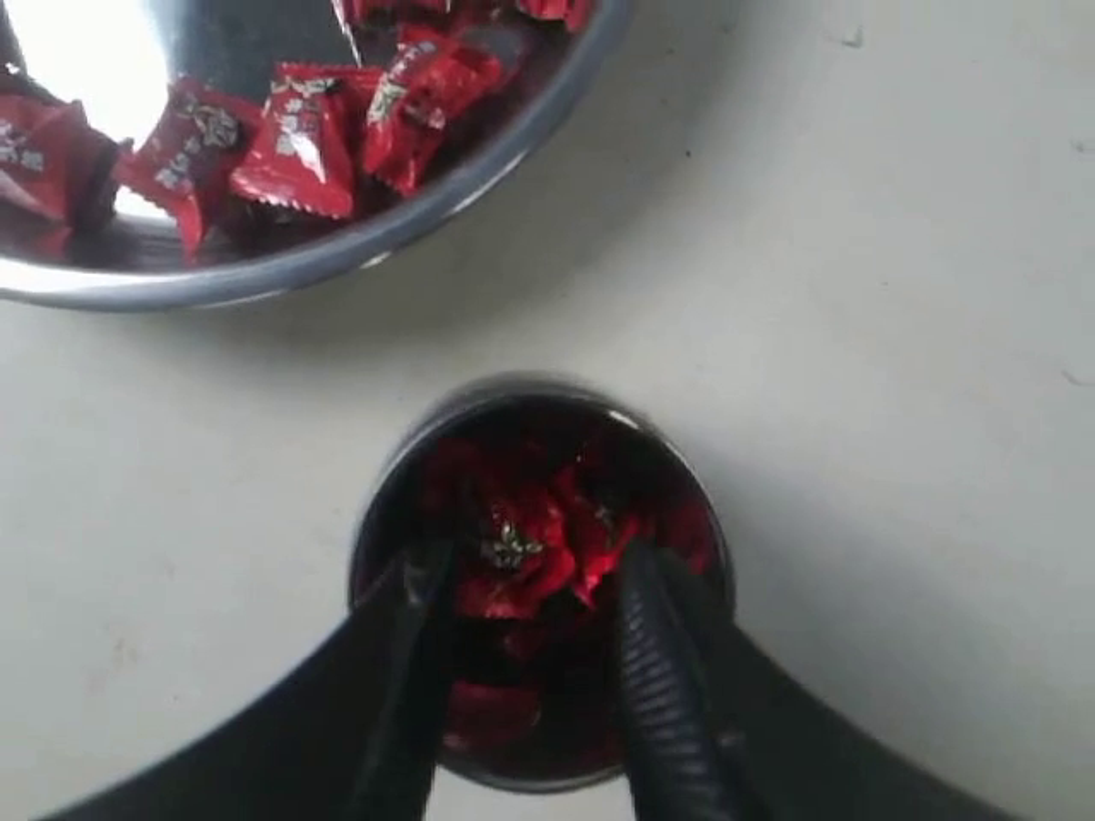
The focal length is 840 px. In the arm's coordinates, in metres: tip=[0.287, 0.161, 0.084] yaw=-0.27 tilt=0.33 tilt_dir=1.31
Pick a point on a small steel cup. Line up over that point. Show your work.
Small steel cup: pixel (515, 399)
Going straight down, the gripper lands at: (538, 526)
Error right in the picture ≈ -0.005 m
Error up in the picture ≈ 0.027 m
Picture right, in the arm's axes = (cos(yaw), sin(yaw)) = (cos(-0.27), sin(-0.27)) = (0.964, -0.267)
Picture up, in the arm's axes = (-sin(yaw), cos(yaw)) = (0.267, 0.964)
Move = error right × picture right + error up × picture up = -0.005 × (0.964, -0.267) + 0.027 × (0.267, 0.964) = (0.002, 0.027) m
Target = tip + move = (0.287, 0.161) + (0.002, 0.027) = (0.289, 0.188) m
Length of the move = √(0.002² + 0.027²) = 0.027 m
Lined up before the move (within 0.02 m)? 0.027 ≥ 0.02, so no
